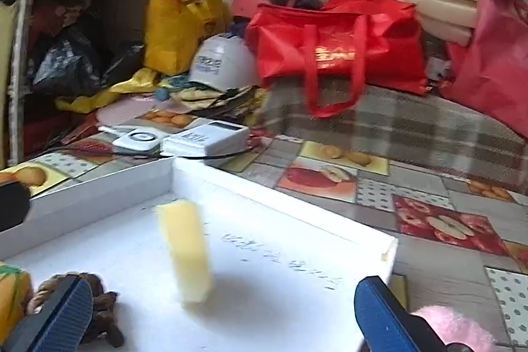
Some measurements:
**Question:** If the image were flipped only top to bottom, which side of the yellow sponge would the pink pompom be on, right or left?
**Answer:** right

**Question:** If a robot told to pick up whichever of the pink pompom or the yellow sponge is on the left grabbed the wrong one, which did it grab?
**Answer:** the pink pompom

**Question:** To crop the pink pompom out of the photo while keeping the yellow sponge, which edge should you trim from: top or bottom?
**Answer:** bottom

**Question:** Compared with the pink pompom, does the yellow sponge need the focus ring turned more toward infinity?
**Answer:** yes

